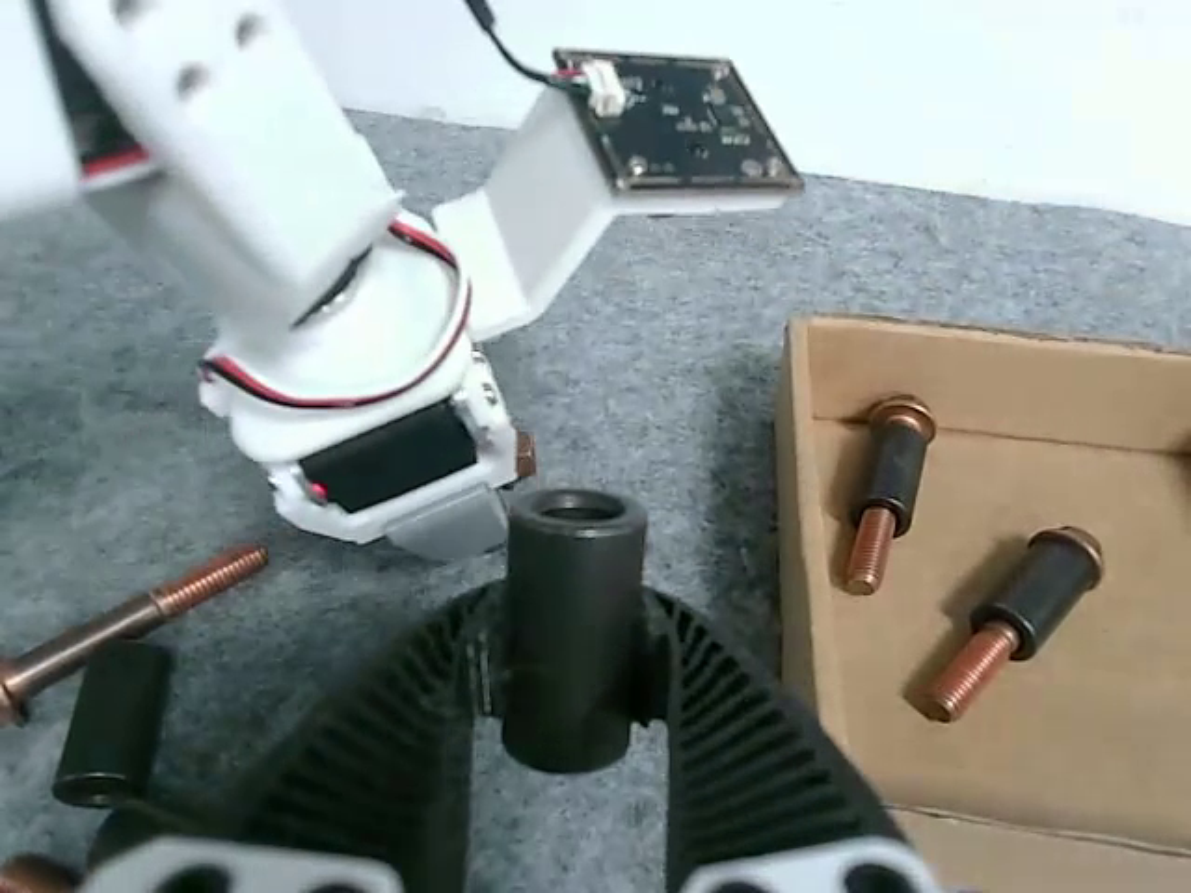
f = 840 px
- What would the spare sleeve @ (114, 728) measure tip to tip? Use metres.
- 0.038 m or so.
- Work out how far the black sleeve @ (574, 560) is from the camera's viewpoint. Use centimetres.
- It's roughly 10.8 cm from the lens.
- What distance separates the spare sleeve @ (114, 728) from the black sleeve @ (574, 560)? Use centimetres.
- Straight line: 14.1 cm.
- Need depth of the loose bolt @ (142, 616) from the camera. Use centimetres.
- About 21.3 cm from the camera.
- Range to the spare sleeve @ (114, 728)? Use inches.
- About 7.4 in.
